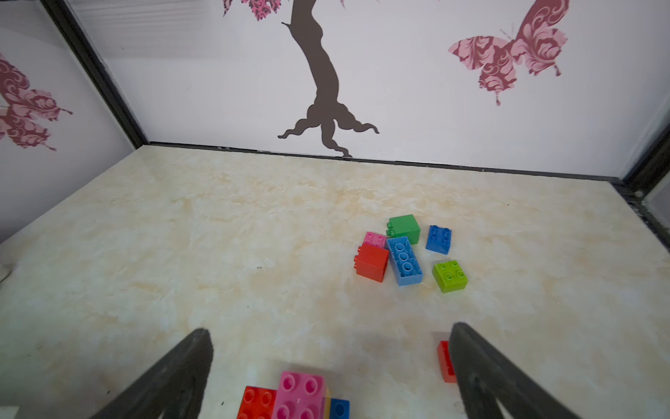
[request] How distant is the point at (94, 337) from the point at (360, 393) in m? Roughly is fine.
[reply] ~0.36 meters
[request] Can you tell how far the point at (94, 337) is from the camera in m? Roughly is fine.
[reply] ~0.33 meters
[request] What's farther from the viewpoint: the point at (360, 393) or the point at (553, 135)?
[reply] the point at (553, 135)
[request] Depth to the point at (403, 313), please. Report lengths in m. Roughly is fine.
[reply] ~0.33 meters
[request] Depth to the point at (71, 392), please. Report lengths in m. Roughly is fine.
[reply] ~0.29 meters
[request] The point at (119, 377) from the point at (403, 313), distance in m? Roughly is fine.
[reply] ~0.35 meters
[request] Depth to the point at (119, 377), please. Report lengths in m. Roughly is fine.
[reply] ~0.30 meters
